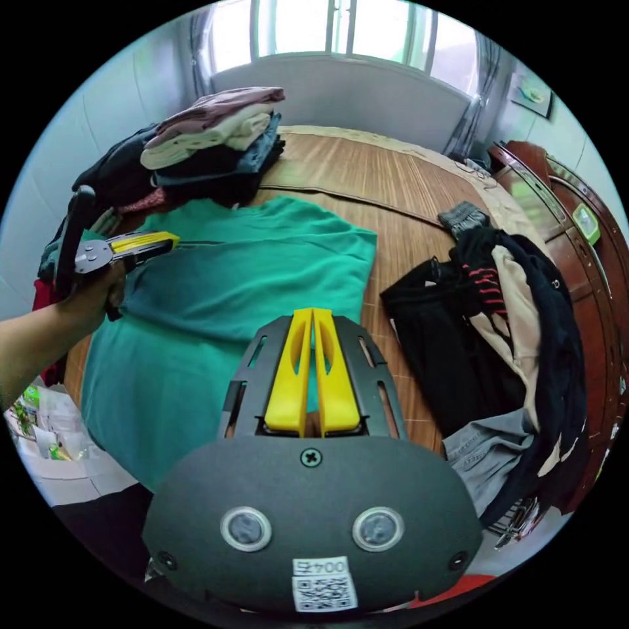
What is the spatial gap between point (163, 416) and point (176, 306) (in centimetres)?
19.1

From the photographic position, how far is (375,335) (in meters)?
0.282

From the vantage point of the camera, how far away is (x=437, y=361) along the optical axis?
25.4cm

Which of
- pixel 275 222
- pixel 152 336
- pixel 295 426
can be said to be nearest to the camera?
pixel 295 426

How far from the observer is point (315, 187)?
0.416 m

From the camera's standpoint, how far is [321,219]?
34.9 cm

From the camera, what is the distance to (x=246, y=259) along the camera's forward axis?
309 millimetres

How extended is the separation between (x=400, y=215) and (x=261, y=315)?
41.7cm

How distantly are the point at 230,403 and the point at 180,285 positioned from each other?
1.082ft

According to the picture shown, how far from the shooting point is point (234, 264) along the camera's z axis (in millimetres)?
306

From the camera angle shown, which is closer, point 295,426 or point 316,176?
point 295,426

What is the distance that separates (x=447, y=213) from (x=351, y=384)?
0.582 meters

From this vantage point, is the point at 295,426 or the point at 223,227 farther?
the point at 223,227

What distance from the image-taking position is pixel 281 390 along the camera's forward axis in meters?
0.069

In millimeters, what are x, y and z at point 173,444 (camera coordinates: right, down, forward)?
(-222, 195, 192)

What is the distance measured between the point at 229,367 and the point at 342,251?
27.1 cm

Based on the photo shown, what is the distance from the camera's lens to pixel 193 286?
288mm

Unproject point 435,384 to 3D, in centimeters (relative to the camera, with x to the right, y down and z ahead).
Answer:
(19.0, 10.2, 24.3)

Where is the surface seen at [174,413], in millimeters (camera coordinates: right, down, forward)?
(-220, 146, 211)

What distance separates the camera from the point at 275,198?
1.236ft

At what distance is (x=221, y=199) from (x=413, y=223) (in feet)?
1.633

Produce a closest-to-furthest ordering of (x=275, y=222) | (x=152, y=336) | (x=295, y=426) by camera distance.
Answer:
(x=295, y=426), (x=152, y=336), (x=275, y=222)

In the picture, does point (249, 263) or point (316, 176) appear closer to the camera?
point (249, 263)
